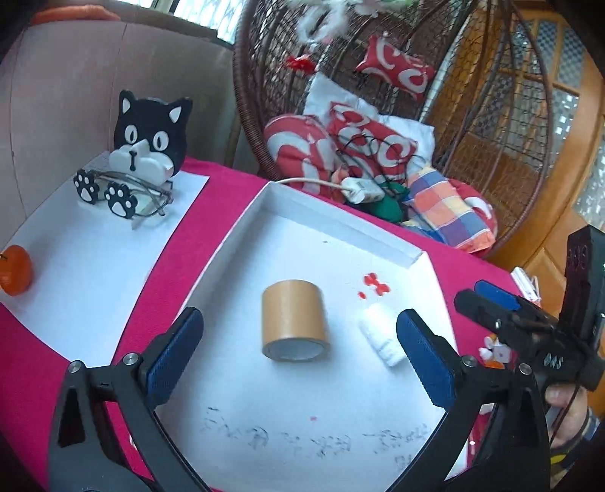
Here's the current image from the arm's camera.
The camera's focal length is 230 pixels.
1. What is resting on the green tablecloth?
The tablecloth is pink, not green.
2. Measure the pink tablecloth @ (x=226, y=181) to the white tray @ (x=340, y=215), straight line. I need it in metres. Tell me briefly.
They're about 0.176 m apart.
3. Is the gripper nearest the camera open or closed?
It is open.
4. Say which is more distant from the camera: the white tray @ (x=340, y=215) or pixel (x=156, y=396). Tell me briefly.
The white tray @ (x=340, y=215).
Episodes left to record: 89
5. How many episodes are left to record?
There are 89 episodes left to record.
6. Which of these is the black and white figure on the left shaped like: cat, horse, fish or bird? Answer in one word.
Cat
7. how far away is pixel (x=145, y=336) from the camera in this shot
I need it in metres. Tell me briefly.
About 0.141 m from the camera.
